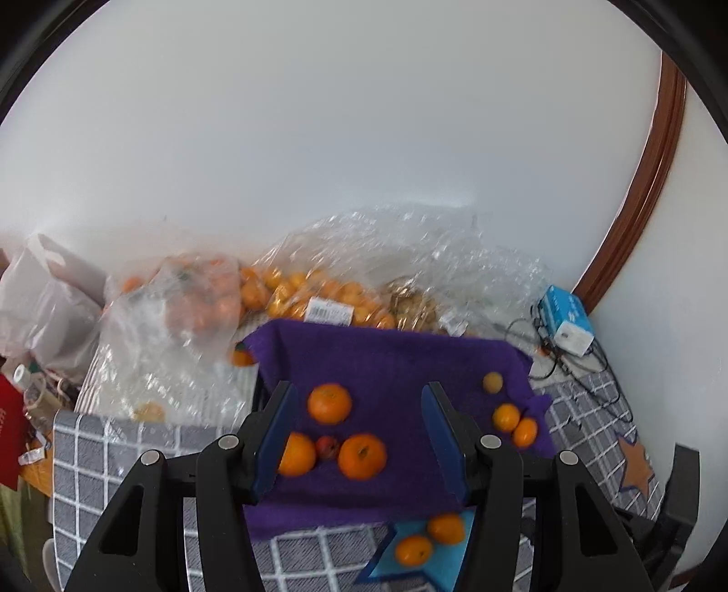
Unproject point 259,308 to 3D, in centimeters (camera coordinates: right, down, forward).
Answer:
(-13.1, -0.9, 34.9)

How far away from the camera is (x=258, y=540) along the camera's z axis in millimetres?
166

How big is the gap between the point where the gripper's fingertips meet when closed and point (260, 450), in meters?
0.065

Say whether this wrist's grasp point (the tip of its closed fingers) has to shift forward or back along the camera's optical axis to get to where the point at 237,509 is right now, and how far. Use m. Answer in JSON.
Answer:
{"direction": "back", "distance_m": 0.079}

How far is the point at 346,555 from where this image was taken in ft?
0.572

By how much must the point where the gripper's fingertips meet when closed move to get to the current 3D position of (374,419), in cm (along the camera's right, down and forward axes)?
(1.5, 7.3, 14.8)

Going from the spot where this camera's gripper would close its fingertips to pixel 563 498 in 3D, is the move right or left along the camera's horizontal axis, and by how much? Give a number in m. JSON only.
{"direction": "right", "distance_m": 0.053}

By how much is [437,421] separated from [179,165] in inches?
15.51

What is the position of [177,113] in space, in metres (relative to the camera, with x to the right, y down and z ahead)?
(-0.225, -0.249, 0.220)

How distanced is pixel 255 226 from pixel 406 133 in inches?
9.36

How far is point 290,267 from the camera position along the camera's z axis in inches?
13.53

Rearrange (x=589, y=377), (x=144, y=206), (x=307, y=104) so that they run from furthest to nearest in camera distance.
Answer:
(x=589, y=377), (x=144, y=206), (x=307, y=104)

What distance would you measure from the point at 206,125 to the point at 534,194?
1.657 ft

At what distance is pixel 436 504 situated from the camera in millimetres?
192

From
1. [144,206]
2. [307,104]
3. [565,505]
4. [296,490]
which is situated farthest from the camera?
[144,206]

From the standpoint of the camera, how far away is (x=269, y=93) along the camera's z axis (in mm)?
238

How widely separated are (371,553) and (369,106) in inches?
18.46

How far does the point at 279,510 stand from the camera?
0.167 m

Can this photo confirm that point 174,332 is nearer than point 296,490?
No

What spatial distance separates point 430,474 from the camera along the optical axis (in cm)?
24.2

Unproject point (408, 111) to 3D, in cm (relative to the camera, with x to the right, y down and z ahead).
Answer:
(6.1, -25.6, 28.0)

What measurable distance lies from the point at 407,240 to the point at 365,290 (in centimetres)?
9.3

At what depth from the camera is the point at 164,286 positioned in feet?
0.818

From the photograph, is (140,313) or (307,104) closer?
(140,313)

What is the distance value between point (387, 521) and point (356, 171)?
386 mm

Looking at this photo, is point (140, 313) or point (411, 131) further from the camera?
point (411, 131)

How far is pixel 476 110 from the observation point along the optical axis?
0.922 feet
